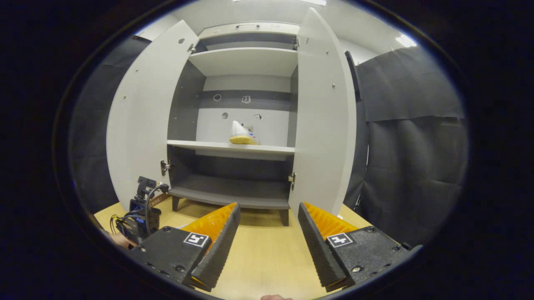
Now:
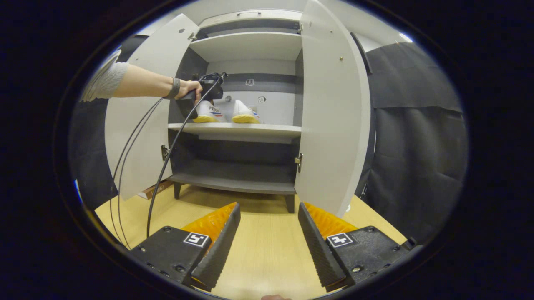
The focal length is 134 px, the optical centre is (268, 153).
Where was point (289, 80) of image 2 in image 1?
[284, 98]
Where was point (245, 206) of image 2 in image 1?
[242, 218]
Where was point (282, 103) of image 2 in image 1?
[276, 121]
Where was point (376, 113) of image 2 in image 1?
[368, 127]
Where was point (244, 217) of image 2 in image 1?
[241, 228]
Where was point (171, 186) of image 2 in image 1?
[169, 199]
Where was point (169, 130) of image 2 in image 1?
[168, 146]
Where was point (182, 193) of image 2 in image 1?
[180, 206]
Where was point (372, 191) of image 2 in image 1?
[365, 202]
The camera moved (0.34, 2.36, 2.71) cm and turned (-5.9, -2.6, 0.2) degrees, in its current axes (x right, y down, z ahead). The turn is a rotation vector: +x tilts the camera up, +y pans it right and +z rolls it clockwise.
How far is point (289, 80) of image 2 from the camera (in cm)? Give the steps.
In image 1: (284, 98)
Lens distortion: too large to triangulate
Depth by eye ~ 57.5 cm
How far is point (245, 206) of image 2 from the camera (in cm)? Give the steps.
In image 1: (242, 218)
Lens distortion: too large to triangulate
Depth by eye ~ 46.1 cm
